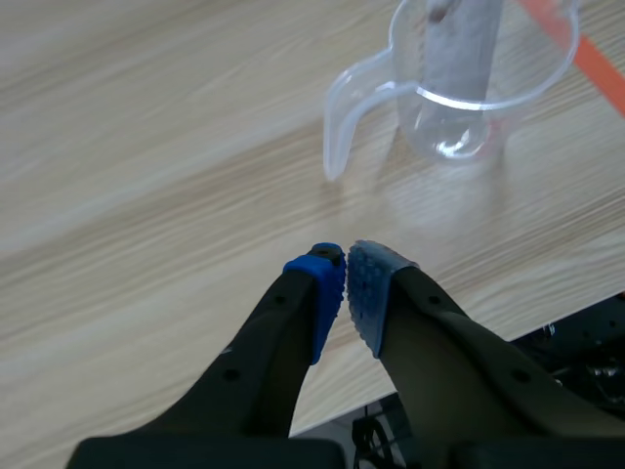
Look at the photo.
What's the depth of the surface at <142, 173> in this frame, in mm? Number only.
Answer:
312
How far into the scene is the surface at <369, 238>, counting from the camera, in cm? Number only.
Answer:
26.1
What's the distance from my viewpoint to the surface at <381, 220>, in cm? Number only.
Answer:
26.4
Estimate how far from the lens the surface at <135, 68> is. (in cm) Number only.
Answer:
35.4
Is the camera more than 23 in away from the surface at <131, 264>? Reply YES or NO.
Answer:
NO.
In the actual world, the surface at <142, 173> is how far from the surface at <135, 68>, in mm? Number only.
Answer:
116
